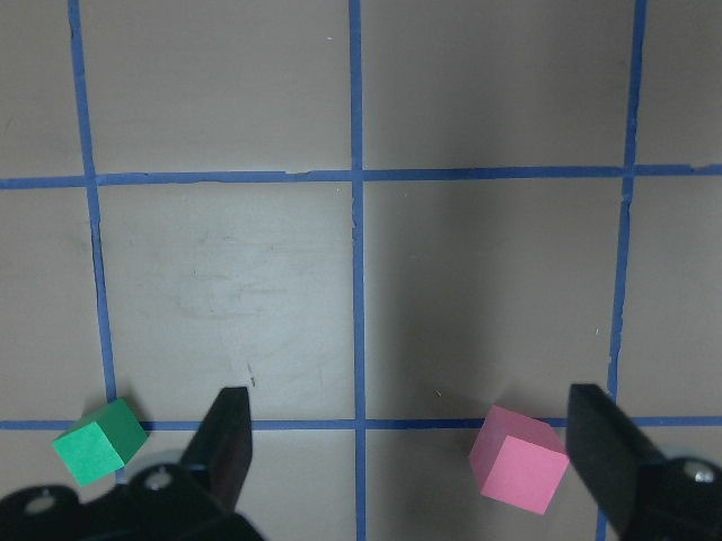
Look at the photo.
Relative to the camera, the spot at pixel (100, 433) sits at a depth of 453 mm.
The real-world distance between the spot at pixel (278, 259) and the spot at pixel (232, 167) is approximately 90 mm.
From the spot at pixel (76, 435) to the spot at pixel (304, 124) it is 332 mm.
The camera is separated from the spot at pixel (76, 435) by 452 mm.
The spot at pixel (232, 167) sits 459 mm from the camera.
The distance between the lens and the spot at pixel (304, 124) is 452 mm.
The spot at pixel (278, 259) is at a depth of 474 mm.
